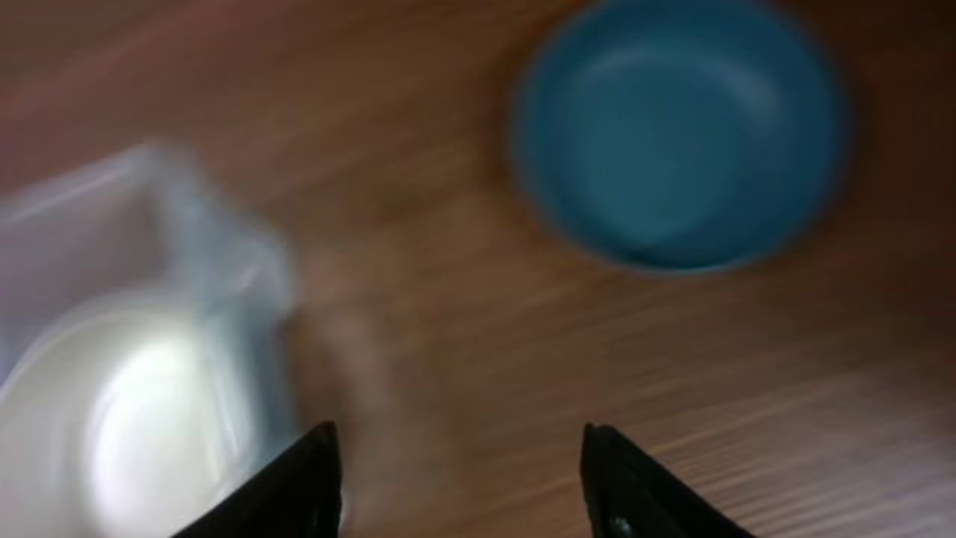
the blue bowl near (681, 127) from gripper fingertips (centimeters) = 33.6
